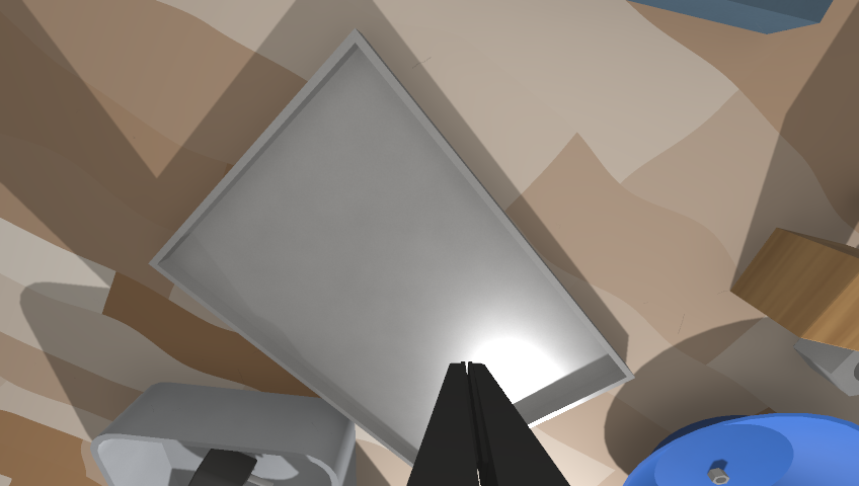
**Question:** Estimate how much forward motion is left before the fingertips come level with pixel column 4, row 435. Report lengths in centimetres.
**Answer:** Close to 11 centimetres.

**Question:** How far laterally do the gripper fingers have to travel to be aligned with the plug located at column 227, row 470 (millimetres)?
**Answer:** It comes to 156 millimetres left.

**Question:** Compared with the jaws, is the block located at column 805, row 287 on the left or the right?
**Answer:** Pretty sure it's right.

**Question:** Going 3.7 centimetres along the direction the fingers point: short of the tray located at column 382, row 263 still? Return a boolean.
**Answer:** True

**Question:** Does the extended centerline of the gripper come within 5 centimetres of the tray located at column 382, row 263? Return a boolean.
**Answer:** True

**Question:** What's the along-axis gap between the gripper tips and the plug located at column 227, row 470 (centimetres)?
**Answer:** About 8 centimetres, forward only.

